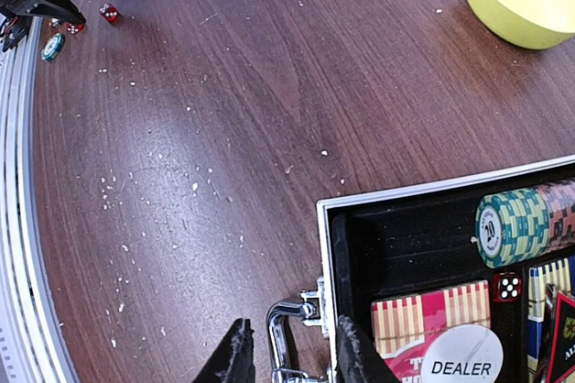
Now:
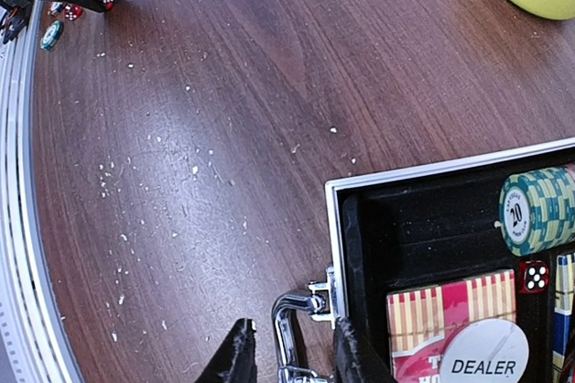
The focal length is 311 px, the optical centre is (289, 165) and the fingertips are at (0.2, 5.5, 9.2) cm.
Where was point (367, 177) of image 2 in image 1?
[354, 197]
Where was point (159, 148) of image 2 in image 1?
[160, 164]
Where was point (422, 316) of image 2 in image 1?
[404, 322]
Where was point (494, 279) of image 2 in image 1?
[470, 289]
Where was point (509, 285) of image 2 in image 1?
[483, 294]
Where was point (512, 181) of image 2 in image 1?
[486, 201]
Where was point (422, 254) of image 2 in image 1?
[404, 266]
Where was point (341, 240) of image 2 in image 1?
[331, 253]
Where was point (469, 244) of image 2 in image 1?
[447, 257]
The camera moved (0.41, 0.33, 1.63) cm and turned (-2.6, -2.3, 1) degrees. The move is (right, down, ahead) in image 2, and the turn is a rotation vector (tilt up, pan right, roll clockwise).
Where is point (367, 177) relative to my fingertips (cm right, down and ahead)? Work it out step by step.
In image 1: (354, 197)
Lens distortion: small
With the camera's turn undone = (354, 197) rotated by (2.6, 2.3, -1) degrees = (367, 182)
Shift in y = 182 - 177 = 5 px, too small to triangulate
Depth by eye ≈ 13.6 cm
Right of the camera = (x - centre x) · depth / focal length = (367 - 289) · 13.6 / 311 = 3.4 cm
Down from the camera = (y - centre y) · depth / focal length = (177 - 165) · 13.6 / 311 = 0.5 cm
From the fingertips = (right, down, depth) - fingertips = (3.4, 0.5, 13.6) - (0.2, 5.5, 9.2) = (3.2, -5.0, 4.4) cm
Between the fingers? no
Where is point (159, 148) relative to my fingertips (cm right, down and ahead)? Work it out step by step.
In image 1: (160, 164)
Lens distortion: small
With the camera's turn undone = (160, 164) rotated by (2.6, 2.3, -1) degrees = (174, 152)
Shift in x = 174 - 159 = 15 px
Pixels from centre = 174 - 289 = -115 px
Depth = (focal length · move right - pixels from centre · move ahead) / shift = (311 · 0.41 - (-115) · 1.63) / 15 = (127.51 - (-187.45)) / 15 = 314.96 / 15 = 21.0 cm
Right of the camera ≈ -9.3 cm
Down from the camera ≈ -1.2 cm
From the fingertips = (right, down, depth) - fingertips = (-9.3, -1.2, 21.0) - (0.2, 5.5, 9.2) = (-9.5, -6.7, 11.8) cm
Between the fingers? no
